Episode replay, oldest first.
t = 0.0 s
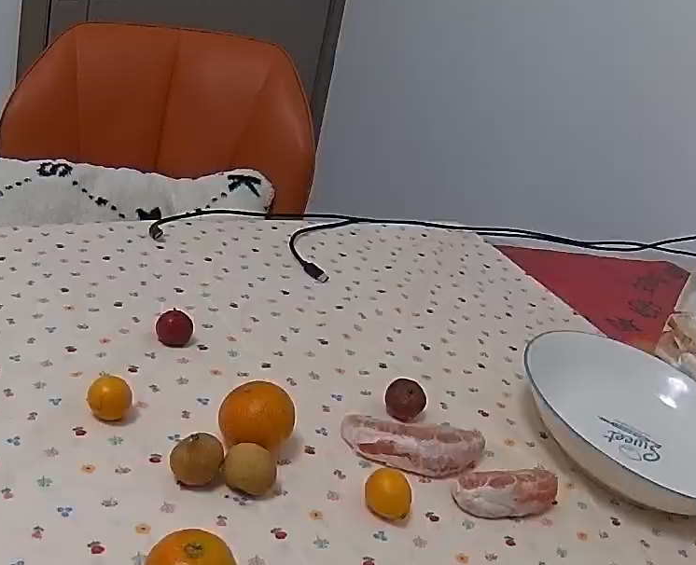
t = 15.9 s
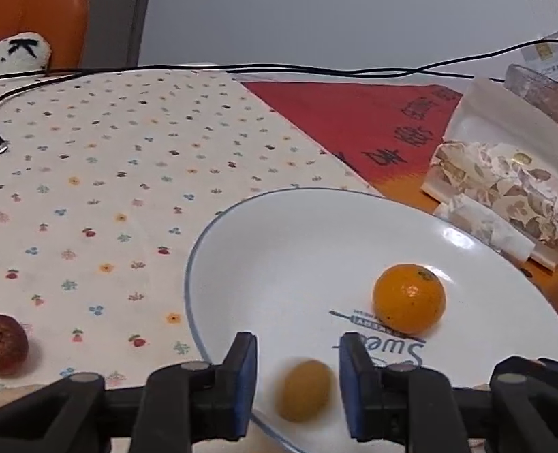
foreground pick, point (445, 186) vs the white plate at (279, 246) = white plate at (279, 246)
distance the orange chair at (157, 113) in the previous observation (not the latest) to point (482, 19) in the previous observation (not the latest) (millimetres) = 821
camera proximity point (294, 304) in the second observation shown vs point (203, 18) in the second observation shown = point (294, 304) in the second observation shown
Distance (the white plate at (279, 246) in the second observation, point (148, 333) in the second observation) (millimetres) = 90
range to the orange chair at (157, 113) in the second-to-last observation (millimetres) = 1053
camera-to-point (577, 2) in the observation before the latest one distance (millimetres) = 1259
